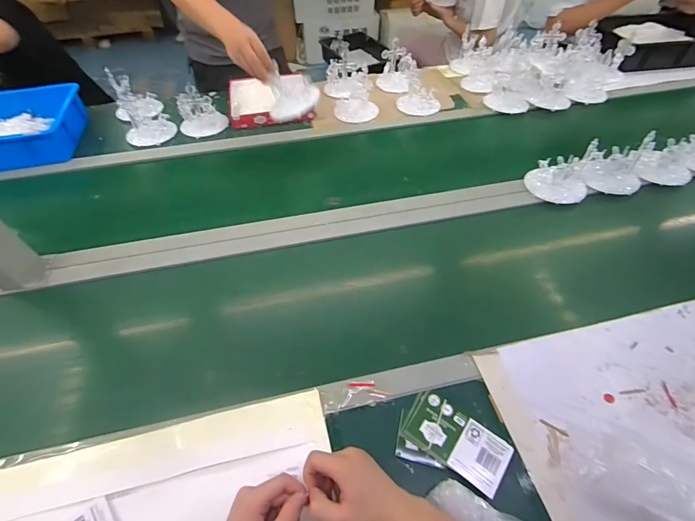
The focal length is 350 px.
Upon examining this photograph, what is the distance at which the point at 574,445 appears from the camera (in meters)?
0.476

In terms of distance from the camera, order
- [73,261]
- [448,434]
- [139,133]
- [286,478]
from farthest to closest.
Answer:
[139,133] → [73,261] → [448,434] → [286,478]

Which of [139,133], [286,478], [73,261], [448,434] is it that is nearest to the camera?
[286,478]

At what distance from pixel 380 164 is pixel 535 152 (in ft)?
1.455

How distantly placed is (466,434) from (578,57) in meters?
1.155

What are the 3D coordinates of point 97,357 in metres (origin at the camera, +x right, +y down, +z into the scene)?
(-0.826, 0.321, 1.166)

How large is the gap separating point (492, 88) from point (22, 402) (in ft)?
8.548

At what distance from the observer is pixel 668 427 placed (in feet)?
1.608

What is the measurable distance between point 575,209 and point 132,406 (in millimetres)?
1381

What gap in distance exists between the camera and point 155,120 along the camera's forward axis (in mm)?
1007

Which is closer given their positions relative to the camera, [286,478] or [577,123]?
[286,478]

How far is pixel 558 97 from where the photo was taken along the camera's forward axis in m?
1.040

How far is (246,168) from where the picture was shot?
0.794 metres

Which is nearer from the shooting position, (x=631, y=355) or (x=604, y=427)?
(x=604, y=427)

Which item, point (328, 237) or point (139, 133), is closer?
point (328, 237)

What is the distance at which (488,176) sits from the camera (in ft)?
3.030

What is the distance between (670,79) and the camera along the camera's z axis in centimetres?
116.8

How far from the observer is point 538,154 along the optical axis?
96.1 cm

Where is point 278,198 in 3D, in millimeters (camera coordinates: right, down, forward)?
(-160, -144, 819)

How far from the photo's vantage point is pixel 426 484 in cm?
44.8

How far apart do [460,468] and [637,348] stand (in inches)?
14.88

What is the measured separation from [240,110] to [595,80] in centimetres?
107.3

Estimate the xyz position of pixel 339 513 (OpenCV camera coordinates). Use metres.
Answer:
(-0.009, 0.276, 0.385)
